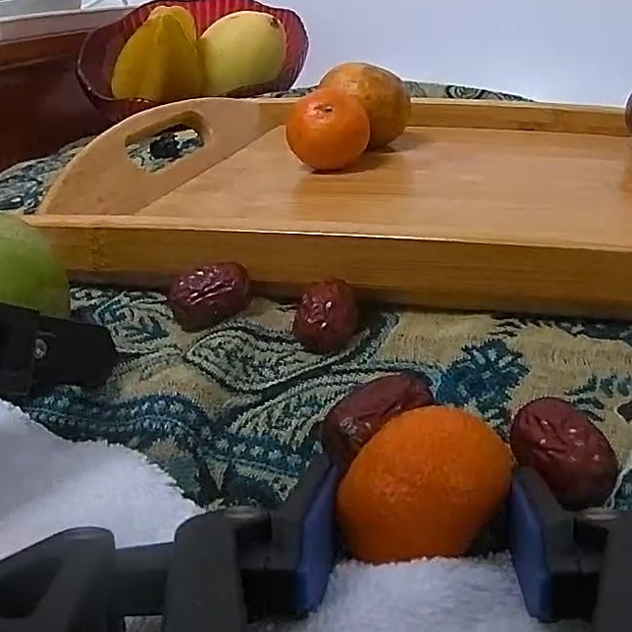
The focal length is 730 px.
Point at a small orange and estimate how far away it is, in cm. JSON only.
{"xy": [425, 485], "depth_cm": 12.0}
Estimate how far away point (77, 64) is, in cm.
65.3
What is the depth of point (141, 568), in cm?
8.6
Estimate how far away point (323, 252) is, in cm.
23.9
